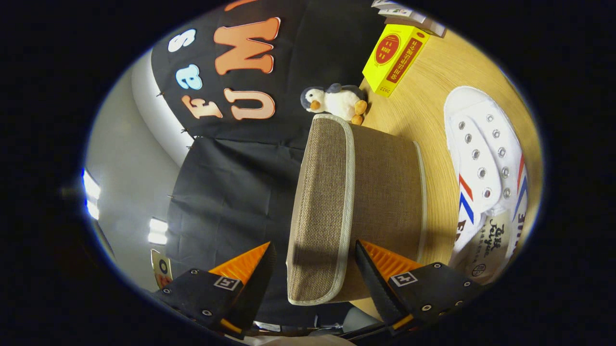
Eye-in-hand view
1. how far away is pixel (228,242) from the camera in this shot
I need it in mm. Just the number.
857
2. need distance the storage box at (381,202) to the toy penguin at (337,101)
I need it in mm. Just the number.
395
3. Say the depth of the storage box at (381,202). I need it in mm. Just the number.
164
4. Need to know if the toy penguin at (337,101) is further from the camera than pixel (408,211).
yes
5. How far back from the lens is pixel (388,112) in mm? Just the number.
313
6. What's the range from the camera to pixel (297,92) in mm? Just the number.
663
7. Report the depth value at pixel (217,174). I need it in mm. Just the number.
1016
